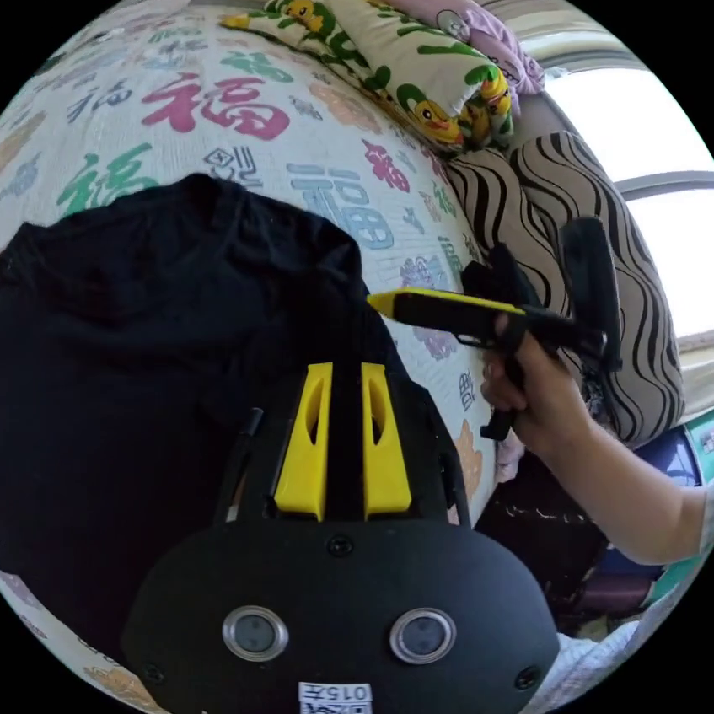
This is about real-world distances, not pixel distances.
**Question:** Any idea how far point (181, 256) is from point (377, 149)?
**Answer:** about 46.2 cm

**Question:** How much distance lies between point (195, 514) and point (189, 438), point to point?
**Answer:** about 6.6 cm

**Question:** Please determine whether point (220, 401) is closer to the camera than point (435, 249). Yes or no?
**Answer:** yes

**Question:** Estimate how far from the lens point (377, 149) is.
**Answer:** about 38.3 cm

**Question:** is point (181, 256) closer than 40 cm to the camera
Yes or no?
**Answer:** yes

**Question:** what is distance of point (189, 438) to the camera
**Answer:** about 14.4 cm

